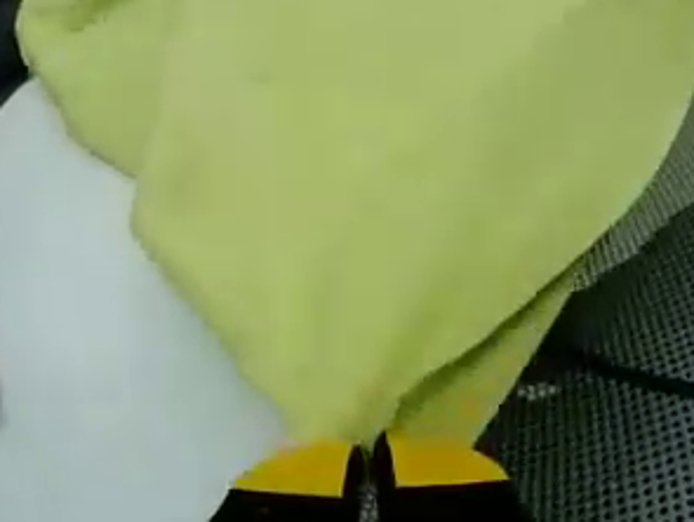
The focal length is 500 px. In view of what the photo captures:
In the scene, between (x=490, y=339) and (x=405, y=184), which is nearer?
(x=490, y=339)

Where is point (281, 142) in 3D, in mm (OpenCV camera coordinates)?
(-22, -40, 165)

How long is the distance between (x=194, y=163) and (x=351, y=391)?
3.70 inches

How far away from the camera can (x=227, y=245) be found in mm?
153

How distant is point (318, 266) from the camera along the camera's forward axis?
0.148 metres

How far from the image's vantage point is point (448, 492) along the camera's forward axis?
0.084 metres

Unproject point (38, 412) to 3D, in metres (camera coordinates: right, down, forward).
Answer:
(-0.117, 0.060, 0.158)

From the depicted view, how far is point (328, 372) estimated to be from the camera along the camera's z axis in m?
0.132

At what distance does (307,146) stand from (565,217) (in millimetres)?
89

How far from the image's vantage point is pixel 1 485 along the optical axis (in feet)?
0.499

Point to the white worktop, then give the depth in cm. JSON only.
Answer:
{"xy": [102, 429], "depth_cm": 16.1}

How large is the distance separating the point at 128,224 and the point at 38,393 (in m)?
0.075

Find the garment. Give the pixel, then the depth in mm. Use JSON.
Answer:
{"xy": [372, 99], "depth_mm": 172}

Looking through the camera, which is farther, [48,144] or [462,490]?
[48,144]

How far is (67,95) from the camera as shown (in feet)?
0.553

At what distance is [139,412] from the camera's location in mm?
164

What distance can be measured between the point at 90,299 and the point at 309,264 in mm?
86

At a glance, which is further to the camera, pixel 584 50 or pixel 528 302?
pixel 584 50

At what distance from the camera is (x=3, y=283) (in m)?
0.162
